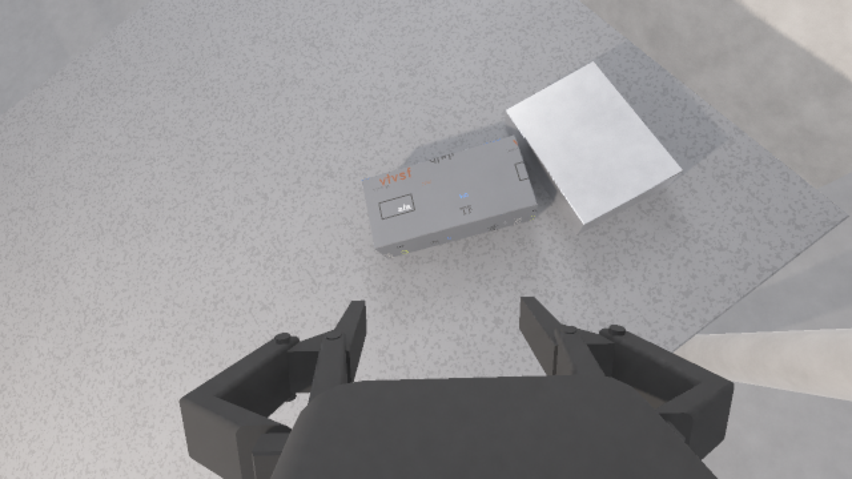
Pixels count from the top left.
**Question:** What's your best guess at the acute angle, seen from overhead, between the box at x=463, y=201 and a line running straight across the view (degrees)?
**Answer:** 13°

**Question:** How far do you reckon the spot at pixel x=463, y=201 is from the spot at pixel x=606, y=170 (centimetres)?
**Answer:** 13.7 centimeters

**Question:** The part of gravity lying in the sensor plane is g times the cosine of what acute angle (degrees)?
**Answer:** 72°

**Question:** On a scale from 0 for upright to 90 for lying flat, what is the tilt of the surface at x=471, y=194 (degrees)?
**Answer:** 90°

